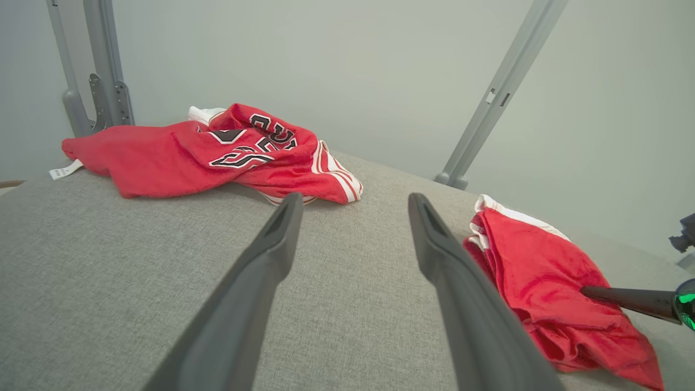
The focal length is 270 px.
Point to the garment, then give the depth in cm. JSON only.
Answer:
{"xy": [543, 272], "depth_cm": 26.2}

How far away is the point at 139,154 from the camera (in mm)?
266

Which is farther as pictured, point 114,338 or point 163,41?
point 163,41

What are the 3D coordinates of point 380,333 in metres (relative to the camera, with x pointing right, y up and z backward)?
(0.026, -0.118, -0.208)

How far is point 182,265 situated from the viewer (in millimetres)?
208

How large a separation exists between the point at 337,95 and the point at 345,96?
1.9 centimetres

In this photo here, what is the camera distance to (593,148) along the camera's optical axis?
685mm

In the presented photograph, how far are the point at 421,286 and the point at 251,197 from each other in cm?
19.6

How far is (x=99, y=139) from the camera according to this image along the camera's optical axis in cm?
27.6

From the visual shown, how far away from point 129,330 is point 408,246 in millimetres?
247

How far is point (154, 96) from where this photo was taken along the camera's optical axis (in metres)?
0.67

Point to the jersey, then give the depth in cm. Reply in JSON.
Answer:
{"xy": [217, 151], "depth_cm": 27.8}

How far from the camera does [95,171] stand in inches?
10.14

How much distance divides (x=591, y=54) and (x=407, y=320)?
0.74m

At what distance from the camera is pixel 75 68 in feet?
1.79

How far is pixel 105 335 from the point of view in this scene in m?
0.16

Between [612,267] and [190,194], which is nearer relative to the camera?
[190,194]

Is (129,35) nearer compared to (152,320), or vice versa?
(152,320)

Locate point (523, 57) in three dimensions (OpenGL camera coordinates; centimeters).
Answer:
(40.4, 29.4, -59.2)
